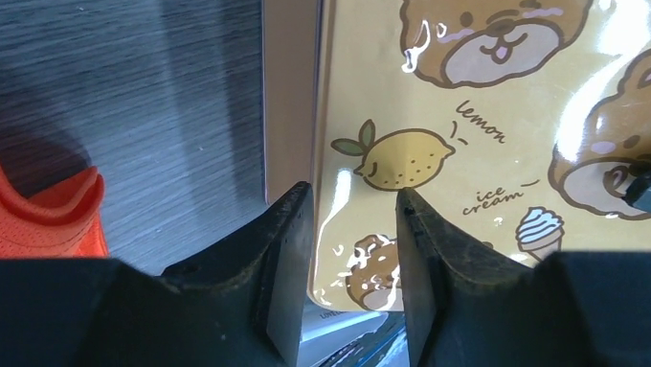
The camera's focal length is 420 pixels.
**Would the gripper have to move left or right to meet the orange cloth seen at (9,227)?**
Left.

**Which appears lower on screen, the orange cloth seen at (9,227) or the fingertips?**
The orange cloth seen at (9,227).

